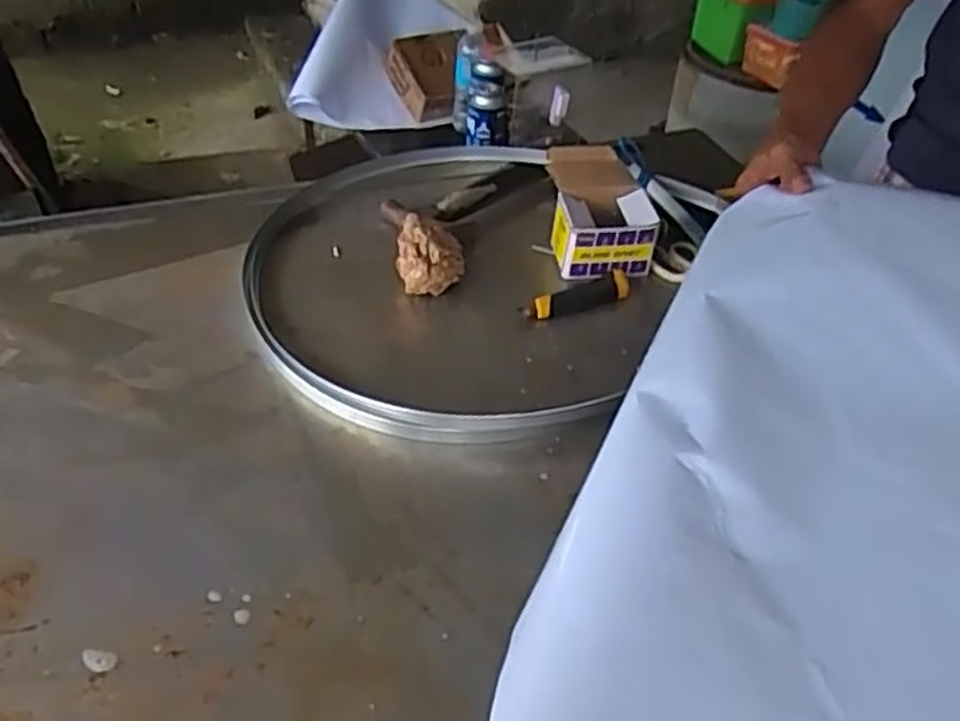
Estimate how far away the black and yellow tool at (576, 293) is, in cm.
98.4
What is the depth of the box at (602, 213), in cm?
105.6
